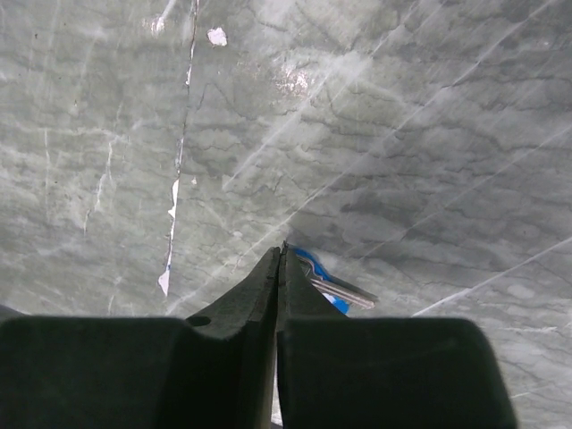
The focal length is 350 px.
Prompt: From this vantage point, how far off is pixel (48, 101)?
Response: About 15.0 centimetres.

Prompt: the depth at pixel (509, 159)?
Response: About 11.5 centimetres.

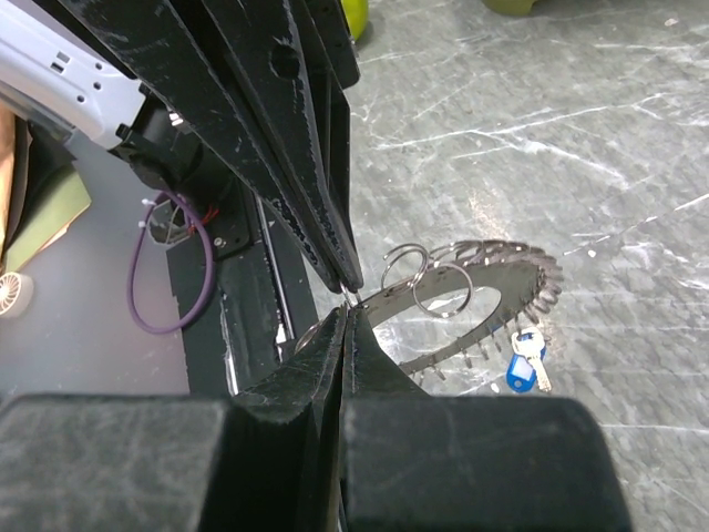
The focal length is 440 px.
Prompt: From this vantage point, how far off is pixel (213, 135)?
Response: About 12.5 centimetres.

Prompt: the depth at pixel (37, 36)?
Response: About 35.0 centimetres.

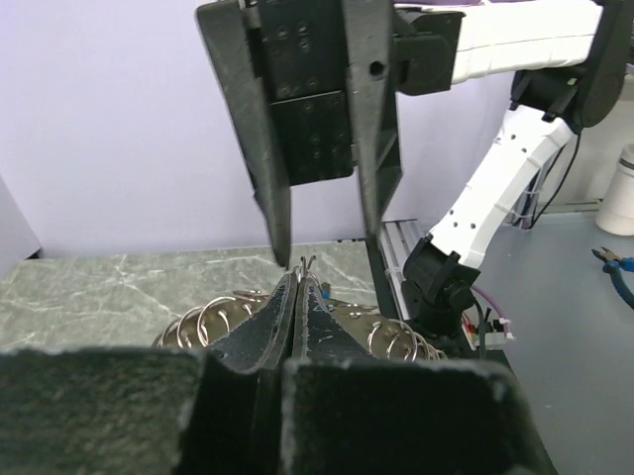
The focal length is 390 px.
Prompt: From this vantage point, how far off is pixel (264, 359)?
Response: About 7.3 centimetres.

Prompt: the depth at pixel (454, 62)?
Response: About 28.6 centimetres.

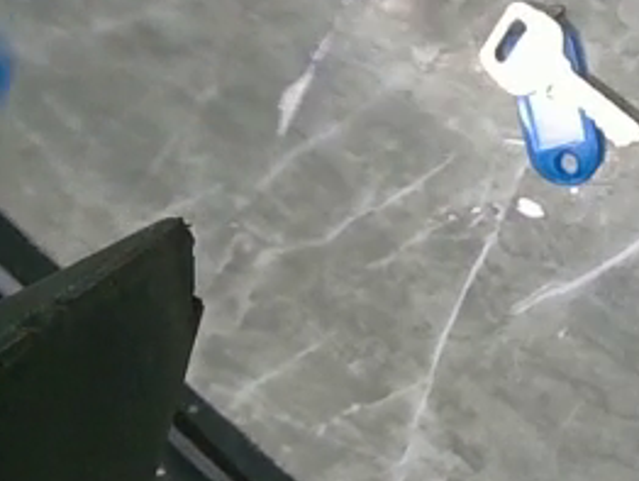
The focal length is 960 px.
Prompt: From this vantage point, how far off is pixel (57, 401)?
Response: About 11.2 centimetres.

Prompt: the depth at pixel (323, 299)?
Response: About 32.6 centimetres.

